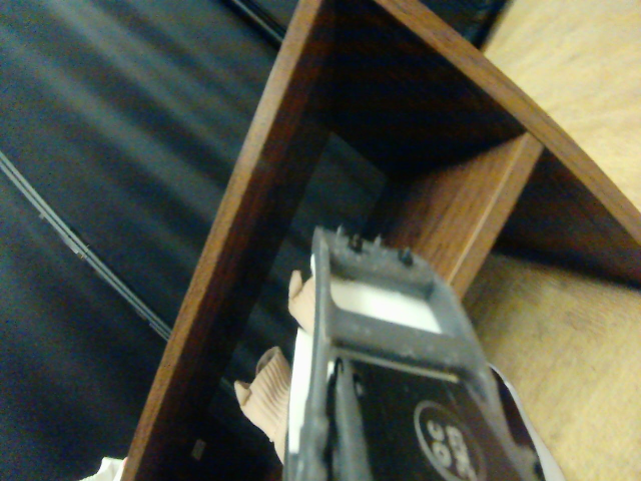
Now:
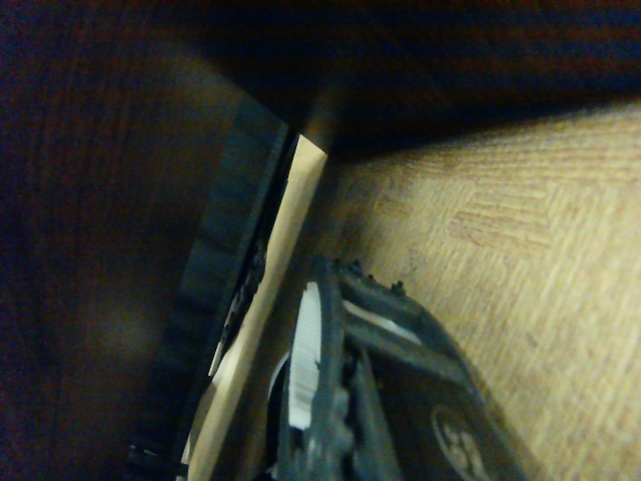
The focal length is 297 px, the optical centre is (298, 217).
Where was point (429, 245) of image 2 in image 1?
[549, 323]
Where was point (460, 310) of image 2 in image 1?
[564, 354]
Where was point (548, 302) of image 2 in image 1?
[601, 355]
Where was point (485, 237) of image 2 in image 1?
[580, 327]
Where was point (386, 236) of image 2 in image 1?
[519, 311]
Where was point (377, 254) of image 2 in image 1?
[512, 318]
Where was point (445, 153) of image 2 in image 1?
[563, 279]
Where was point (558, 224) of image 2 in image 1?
[610, 329]
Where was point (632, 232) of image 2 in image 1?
[632, 338]
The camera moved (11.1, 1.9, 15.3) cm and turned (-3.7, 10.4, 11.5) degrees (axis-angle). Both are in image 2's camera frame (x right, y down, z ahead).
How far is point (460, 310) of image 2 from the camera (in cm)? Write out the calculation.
In image 1: (564, 354)
Lens distortion: small
Without the rotation = (564, 354) rotated by (3.7, -10.4, -11.5) degrees = (492, 273)
Parallax in y = 273 - 310 = -37 px
Pixels from centre = 273 - 217 = 56 px
Depth = (focal length × move down - pixels from centre × move ahead) / parallax = (297 × 1.9 - 56 × 15.3) / (-37) = (564.3 - 856.8) / (-37) = -292.5 / (-37) = 7.9 cm
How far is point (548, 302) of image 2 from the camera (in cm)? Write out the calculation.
In image 1: (601, 355)
Lens distortion: small
Without the rotation = (601, 355) rotated by (3.7, -10.4, -11.5) degrees = (518, 267)
Parallax in y = 267 - 302 = -35 px
Pixels from centre = 267 - 217 = 50 px
Depth = (focal length × move down - pixels from centre × move ahead) / parallax = (297 × 1.9 - 50 × 15.3) / (-35) = (564.3 - 765) / (-35) = -200.7 / (-35) = 5.7 cm
